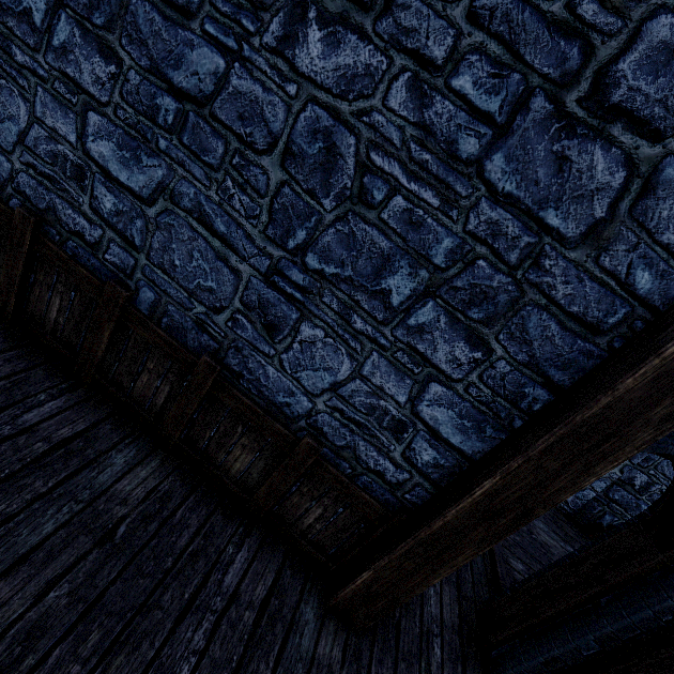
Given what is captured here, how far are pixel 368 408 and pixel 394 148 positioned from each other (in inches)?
66.5

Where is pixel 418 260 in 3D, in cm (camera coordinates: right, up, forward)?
(50, 47, 209)

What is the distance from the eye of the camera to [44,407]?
278 centimetres

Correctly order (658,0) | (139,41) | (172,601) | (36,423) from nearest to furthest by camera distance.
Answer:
(658,0) < (139,41) < (172,601) < (36,423)

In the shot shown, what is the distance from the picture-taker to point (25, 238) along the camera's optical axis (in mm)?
2738

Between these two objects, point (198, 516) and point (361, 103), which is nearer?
point (361, 103)

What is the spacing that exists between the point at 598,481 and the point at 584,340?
6213 millimetres

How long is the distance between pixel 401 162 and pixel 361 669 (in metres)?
3.70

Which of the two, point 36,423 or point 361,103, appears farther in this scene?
point 36,423

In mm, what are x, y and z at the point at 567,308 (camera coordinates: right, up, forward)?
(1321, 164, 1967)

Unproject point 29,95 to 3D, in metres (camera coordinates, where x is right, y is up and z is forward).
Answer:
(-2.20, 1.73, 2.43)

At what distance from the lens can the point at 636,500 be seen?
659cm

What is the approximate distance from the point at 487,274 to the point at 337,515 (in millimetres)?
2241

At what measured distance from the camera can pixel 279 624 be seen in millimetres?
2612

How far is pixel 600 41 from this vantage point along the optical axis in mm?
1590

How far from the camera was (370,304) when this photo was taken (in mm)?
2256

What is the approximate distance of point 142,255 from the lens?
2.60 meters

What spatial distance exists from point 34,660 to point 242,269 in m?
2.46

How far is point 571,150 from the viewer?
1.74m

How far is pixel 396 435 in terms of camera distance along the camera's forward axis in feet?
8.24

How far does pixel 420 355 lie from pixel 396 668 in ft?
8.97

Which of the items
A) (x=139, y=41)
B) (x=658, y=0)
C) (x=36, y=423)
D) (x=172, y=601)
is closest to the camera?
(x=658, y=0)

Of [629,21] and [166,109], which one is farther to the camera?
[166,109]
